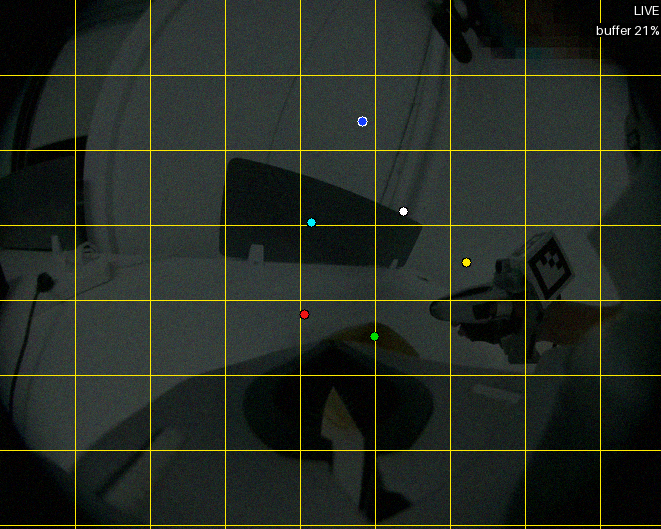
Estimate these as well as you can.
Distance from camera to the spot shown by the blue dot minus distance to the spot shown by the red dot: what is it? 15.8 centimeters.
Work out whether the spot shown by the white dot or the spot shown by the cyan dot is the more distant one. The spot shown by the white dot.
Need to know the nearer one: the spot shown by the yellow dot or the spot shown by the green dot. The spot shown by the green dot.
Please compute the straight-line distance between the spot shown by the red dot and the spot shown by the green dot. 13.7 centimeters.
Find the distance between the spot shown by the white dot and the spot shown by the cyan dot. 56.8 centimeters.
